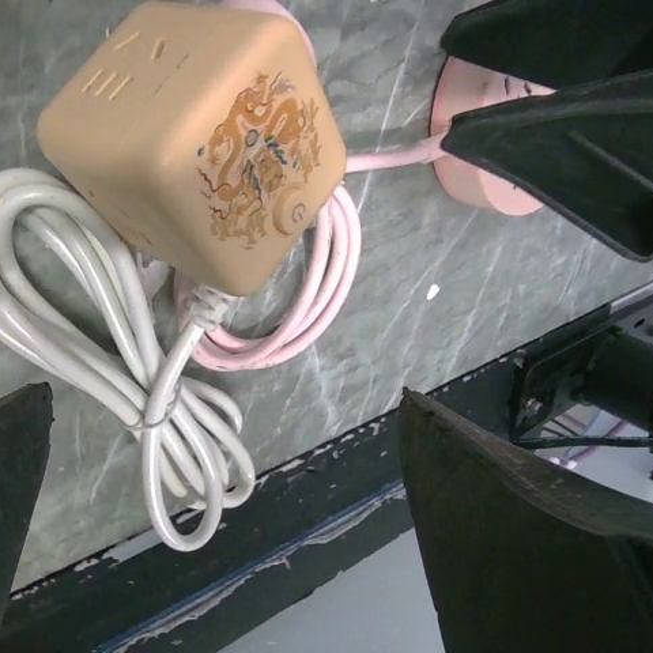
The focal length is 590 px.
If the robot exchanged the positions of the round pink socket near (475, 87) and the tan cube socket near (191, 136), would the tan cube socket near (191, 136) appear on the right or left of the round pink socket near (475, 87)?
right
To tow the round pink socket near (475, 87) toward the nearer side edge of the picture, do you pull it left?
no
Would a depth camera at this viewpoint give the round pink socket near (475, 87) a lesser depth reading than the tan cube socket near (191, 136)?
no
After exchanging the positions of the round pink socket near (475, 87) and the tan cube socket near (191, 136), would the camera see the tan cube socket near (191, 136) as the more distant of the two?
yes
